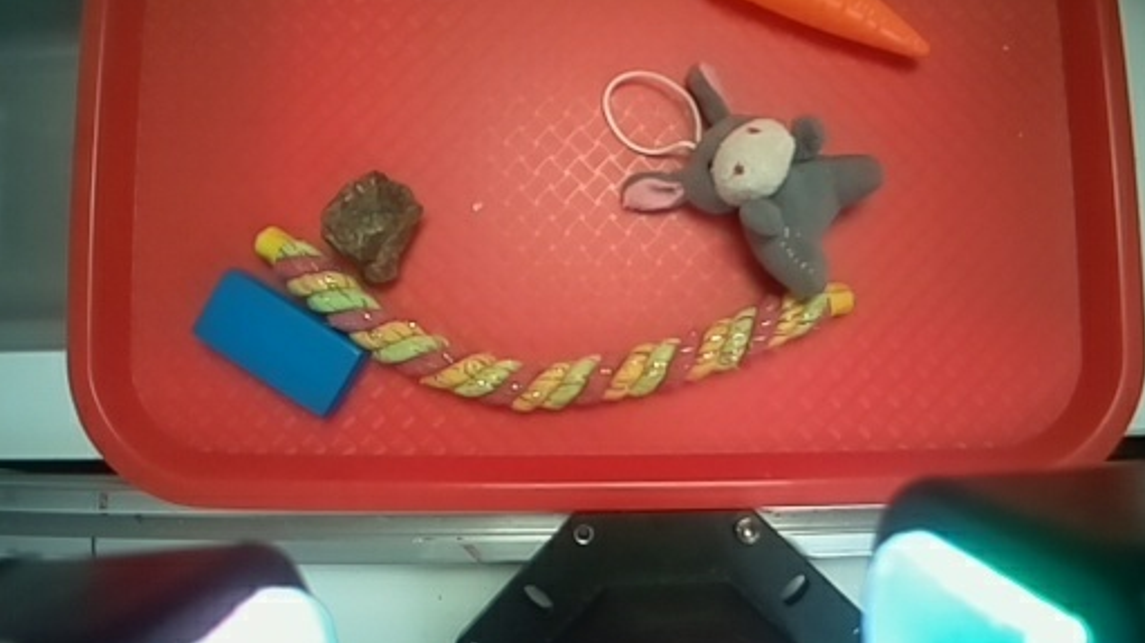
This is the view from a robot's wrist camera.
Question: Would you mind estimating how wide the rock is?
Answer: 33 millimetres

Question: Could you tell me how long the blue block is in the real world?
Answer: 63 millimetres

Question: For my lab report, what is the width of the blue block?
Answer: 31 millimetres

Question: what is distance between the grey plush mouse near (771, 191) and the blue block near (278, 343)
Answer: 186 millimetres

